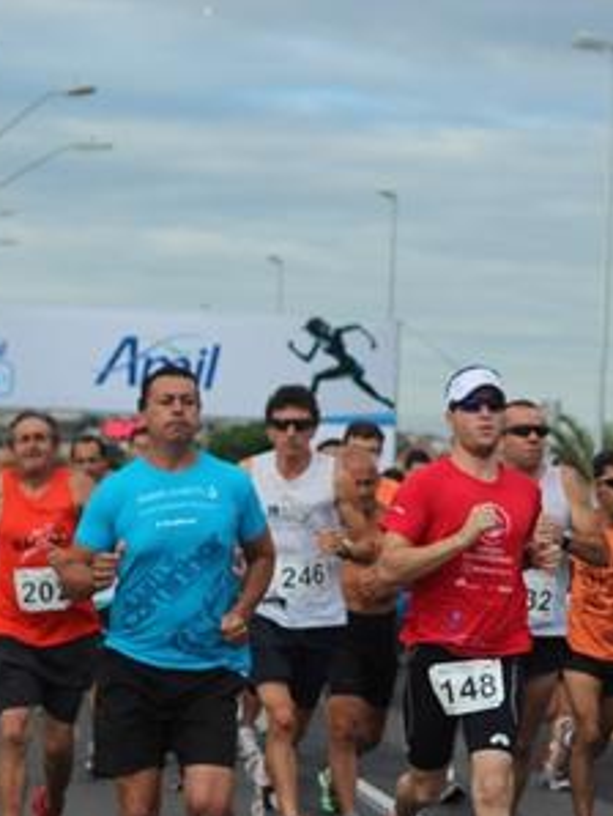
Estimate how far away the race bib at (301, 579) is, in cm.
1275.0
